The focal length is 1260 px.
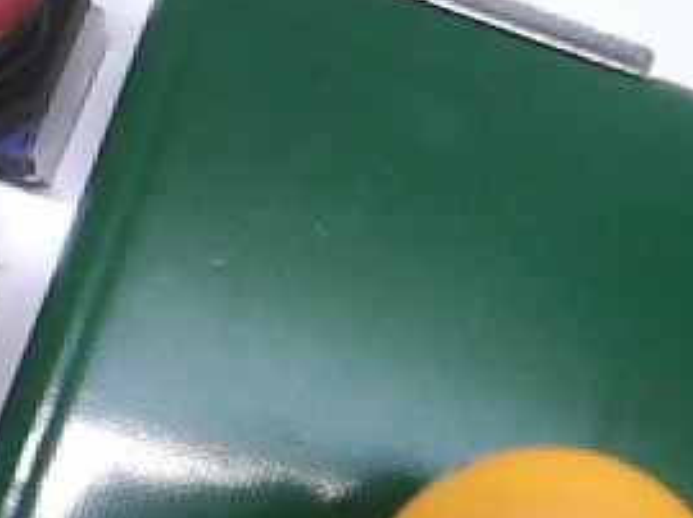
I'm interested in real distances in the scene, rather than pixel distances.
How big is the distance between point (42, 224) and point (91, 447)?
0.283 feet

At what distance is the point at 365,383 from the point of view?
0.192 m

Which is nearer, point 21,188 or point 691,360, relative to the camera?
point 691,360

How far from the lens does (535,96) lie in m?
0.203

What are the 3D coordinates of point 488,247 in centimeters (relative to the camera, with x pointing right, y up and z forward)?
(2.2, 0.2, 19.7)

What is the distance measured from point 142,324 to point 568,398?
0.066 m

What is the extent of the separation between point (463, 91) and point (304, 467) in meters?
0.065

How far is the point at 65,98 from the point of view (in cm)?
25.1

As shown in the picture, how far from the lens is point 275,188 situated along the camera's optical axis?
19.7cm

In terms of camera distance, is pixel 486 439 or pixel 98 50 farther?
pixel 98 50

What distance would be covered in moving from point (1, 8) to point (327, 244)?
0.058m

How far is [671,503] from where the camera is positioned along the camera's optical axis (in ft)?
0.393

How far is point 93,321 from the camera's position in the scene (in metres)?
0.191

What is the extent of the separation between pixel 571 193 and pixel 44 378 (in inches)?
3.36

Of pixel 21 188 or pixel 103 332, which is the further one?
pixel 21 188

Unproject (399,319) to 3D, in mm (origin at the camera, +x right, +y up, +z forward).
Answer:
(8, -9, 194)

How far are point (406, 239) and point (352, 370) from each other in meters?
0.022

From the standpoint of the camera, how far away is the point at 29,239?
262mm

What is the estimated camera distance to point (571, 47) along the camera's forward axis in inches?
8.00

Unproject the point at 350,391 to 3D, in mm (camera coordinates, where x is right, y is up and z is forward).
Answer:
(1, -20, 191)

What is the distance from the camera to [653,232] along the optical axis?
0.656 feet
